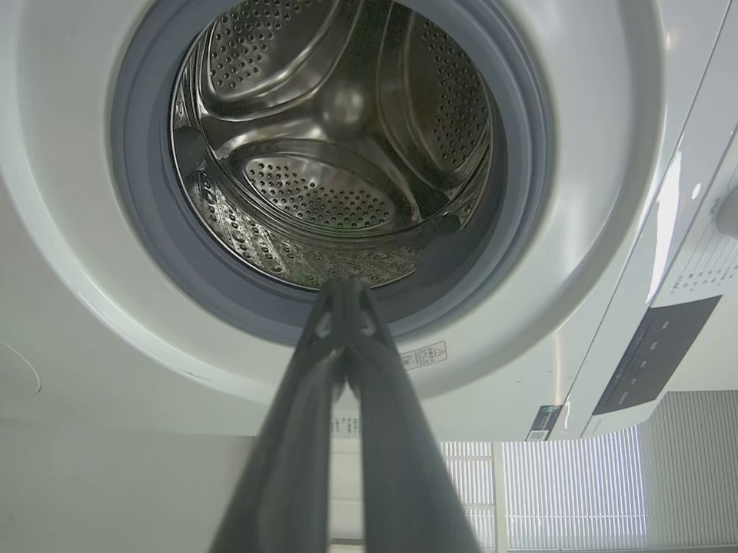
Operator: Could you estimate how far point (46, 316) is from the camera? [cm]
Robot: Estimated at 35.7 centimetres.
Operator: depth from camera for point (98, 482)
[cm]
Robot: Point (98, 482) sits about 67.4 centimetres away.
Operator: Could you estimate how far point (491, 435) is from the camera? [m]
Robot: Roughly 0.449 metres from the viewpoint.
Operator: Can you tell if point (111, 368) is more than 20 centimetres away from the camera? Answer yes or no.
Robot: yes
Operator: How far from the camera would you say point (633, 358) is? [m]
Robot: It's about 0.391 metres away.
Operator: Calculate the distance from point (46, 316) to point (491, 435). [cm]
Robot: About 49.0 centimetres apart.
